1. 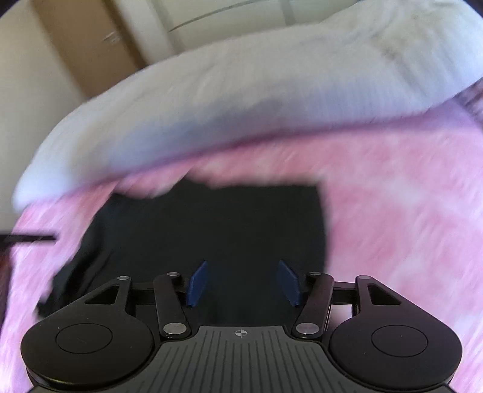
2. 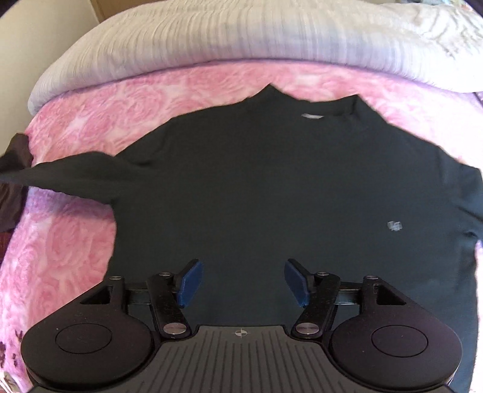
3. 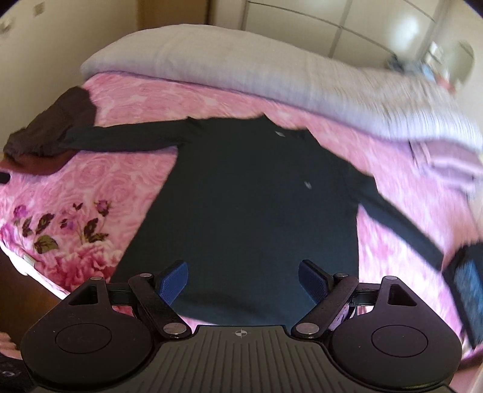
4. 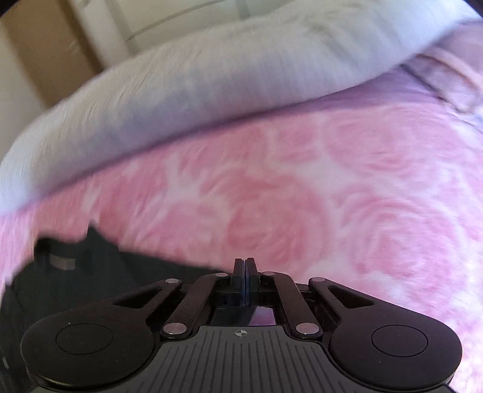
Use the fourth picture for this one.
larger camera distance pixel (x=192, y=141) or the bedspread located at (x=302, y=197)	pixel (x=192, y=141)
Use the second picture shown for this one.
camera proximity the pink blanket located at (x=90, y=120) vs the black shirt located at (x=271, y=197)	black shirt
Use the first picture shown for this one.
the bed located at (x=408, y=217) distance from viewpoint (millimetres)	223
